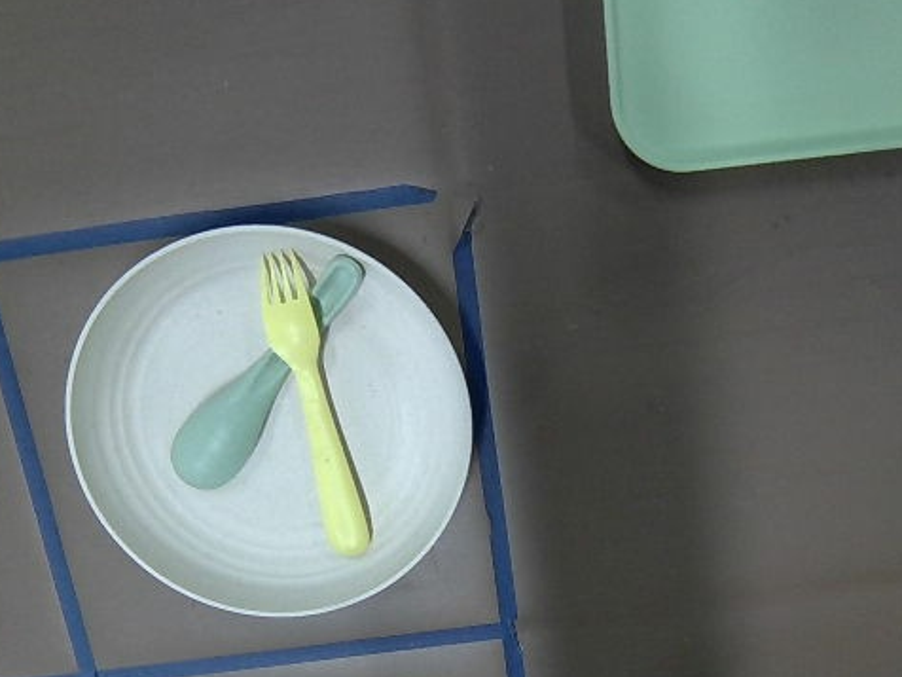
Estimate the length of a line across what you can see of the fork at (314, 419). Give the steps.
True size ~ 15.9 cm
Opposite edges: (273, 252), (348, 554)
Size in pixels = sqrt((348 - 273)**2 + (554 - 252)**2) = 311 px
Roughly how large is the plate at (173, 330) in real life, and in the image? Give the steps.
True size ~ 20.3 cm
Opposite edges: (67, 420), (470, 420)
Size in pixels = 470 - 67 = 403 px
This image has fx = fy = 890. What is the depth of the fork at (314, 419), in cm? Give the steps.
Depth = focal length * true size / size in pixels = 890 * 15.9 / 311 = 45.5 cm
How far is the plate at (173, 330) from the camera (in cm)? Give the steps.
Depth = focal length * true size / size in pixels = 890 * 20.3 / 403 = 44.8 cm
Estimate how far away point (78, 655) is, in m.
0.505
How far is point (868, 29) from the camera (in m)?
0.413
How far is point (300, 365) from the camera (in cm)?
44.1
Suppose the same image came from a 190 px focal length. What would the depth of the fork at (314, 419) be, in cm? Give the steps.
Depth = focal length * true size / size in pixels = 190 * 15.9 / 311 = 9.7 cm
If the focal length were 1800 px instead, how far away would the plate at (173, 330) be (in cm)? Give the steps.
Depth = focal length * true size / size in pixels = 1800 * 20.3 / 403 = 90.7 cm
